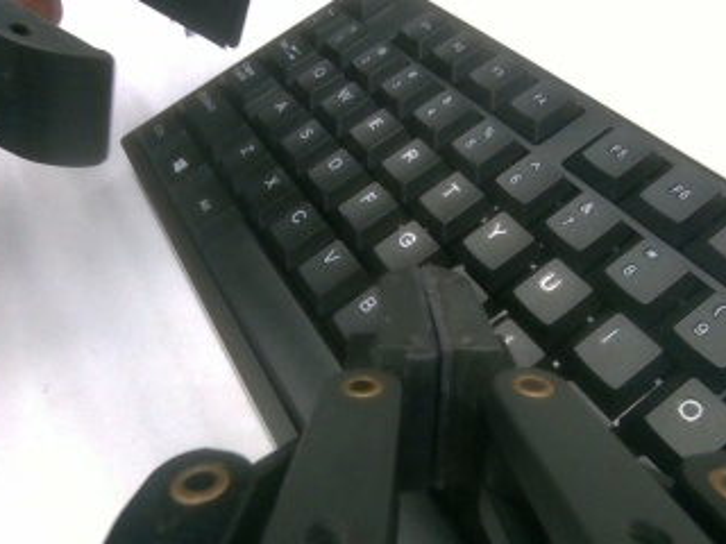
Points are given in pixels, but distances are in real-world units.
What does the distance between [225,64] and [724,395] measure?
223mm

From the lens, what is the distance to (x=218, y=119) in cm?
17.9

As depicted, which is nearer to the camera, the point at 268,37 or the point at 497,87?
the point at 497,87

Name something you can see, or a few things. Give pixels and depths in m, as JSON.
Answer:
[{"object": "keyboard", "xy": [532, 216], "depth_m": 0.128}]

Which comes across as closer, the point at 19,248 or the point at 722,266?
the point at 722,266

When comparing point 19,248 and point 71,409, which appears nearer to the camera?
point 71,409

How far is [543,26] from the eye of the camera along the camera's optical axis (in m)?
0.194

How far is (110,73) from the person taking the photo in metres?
0.080

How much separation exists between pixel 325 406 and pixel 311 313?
0.071 m

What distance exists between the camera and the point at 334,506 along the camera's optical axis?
0.048m

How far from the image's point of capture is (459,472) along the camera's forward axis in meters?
0.077

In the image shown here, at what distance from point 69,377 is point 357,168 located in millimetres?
114

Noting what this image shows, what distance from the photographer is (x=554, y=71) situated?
180 mm

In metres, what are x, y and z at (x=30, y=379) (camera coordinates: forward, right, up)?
(0.164, -0.109, -0.035)

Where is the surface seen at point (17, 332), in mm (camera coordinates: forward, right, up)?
(175, -121, -21)

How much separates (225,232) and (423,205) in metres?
0.061

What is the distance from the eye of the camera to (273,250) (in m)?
0.148

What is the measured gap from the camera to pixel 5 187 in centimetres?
21.9
